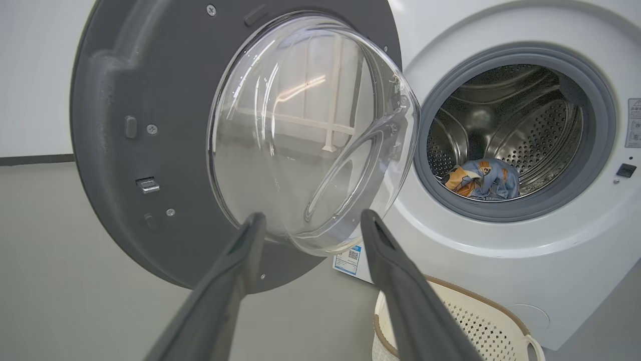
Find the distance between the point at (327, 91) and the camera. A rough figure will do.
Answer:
The depth is 27 cm.
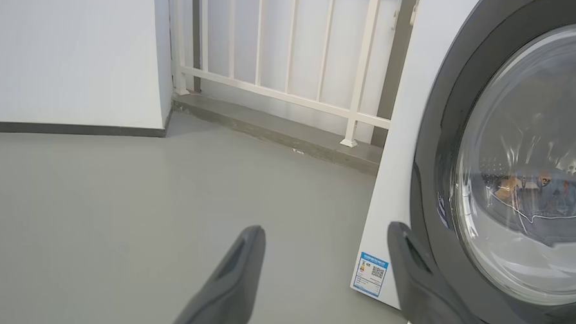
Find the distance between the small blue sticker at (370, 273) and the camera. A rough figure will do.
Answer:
The depth is 67 cm.
